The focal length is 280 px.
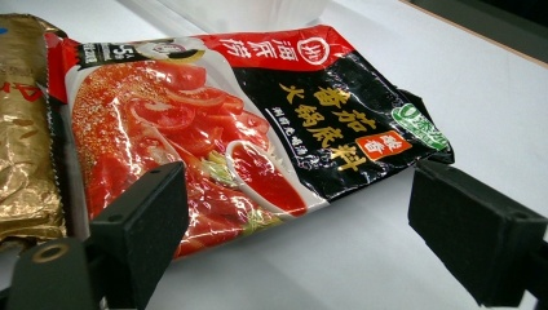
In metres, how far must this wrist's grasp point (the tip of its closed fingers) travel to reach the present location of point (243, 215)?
0.031

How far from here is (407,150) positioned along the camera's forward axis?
16.1 cm

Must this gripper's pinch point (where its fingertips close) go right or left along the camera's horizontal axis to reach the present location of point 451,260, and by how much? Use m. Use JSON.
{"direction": "right", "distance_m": 0.040}

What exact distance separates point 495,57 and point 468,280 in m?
0.364

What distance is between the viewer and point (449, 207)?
7.7cm

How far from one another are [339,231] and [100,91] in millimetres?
140

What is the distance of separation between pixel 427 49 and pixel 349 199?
0.236m

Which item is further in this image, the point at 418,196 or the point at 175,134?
the point at 175,134

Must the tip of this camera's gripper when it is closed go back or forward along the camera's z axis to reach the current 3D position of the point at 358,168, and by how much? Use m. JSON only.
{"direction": "forward", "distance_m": 0.035}

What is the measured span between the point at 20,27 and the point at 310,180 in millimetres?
195

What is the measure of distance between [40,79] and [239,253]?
5.35 inches

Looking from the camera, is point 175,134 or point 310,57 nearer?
point 175,134

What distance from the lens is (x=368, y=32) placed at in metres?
0.308

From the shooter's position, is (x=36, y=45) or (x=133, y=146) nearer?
(x=133, y=146)

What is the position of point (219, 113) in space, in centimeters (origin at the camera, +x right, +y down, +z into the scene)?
(-2.9, -2.2, 15.0)

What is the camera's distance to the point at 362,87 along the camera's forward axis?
0.194m

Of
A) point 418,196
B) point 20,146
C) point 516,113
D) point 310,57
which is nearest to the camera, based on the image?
point 418,196

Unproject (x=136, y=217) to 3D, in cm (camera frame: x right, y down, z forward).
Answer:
(-3.0, 1.4, 6.2)

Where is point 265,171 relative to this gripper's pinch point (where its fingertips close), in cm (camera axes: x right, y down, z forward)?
(-1.3, 0.1, 2.7)

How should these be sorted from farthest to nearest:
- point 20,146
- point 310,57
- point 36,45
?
point 310,57 → point 36,45 → point 20,146

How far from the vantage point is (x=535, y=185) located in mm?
206

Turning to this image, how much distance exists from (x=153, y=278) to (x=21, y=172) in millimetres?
83

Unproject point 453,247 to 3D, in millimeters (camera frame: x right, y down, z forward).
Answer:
(49, 25, 76)

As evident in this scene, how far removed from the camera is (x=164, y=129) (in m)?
0.131

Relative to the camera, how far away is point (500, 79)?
298 millimetres

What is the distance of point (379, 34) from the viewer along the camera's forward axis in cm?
31.1

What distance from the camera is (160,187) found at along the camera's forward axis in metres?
0.074
